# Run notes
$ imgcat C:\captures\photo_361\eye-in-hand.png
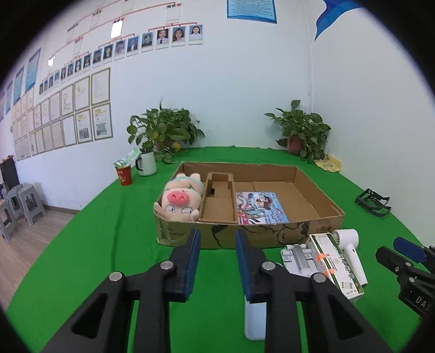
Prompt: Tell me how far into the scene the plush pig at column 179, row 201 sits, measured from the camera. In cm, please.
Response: 29.4 centimeters

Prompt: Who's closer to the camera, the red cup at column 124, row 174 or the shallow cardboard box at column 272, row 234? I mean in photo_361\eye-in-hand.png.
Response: The shallow cardboard box

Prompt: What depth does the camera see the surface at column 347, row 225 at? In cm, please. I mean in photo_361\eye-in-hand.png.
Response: 34.5 centimeters

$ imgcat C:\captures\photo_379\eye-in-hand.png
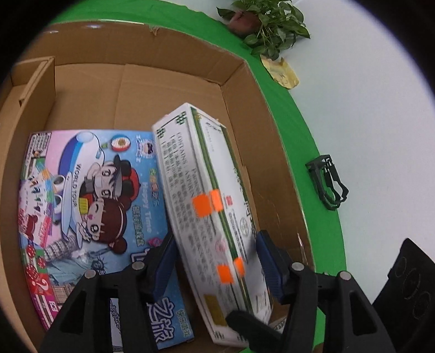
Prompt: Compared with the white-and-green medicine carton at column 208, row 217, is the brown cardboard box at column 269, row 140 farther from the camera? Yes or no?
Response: Yes

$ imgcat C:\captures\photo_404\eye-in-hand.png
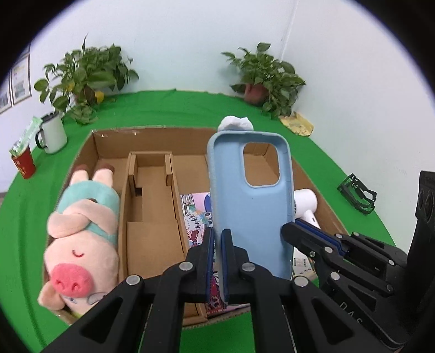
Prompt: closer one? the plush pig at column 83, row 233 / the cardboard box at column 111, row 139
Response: The plush pig

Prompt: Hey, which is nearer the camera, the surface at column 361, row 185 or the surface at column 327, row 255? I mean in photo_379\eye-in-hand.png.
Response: The surface at column 327, row 255

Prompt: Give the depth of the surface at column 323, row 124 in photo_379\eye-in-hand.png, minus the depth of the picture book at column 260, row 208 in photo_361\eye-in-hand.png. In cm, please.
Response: 8.0 centimeters

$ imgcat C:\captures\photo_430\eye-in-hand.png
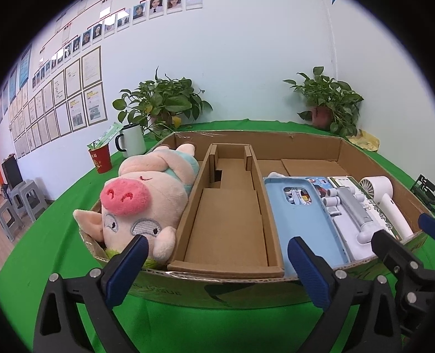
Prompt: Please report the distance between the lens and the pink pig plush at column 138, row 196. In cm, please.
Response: 10.6 centimeters

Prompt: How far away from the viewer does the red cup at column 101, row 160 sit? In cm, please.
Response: 38.4 centimeters

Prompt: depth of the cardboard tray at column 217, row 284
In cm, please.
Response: 8.0 centimeters

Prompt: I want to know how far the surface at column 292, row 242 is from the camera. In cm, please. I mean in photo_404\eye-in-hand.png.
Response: 12.5 centimeters

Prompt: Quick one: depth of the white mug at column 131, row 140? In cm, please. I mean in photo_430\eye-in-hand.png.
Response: 45.5 centimeters

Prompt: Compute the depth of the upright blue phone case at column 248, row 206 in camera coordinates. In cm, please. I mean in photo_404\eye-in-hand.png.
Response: 13.2 centimeters

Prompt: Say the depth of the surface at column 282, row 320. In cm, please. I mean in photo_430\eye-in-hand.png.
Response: 9.4 centimeters

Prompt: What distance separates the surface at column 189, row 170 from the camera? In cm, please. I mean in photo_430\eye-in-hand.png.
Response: 17.6 centimeters

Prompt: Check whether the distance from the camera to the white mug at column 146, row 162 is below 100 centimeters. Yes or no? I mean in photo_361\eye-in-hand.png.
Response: Yes

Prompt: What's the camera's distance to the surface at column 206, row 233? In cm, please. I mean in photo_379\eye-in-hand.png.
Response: 9.2 centimeters

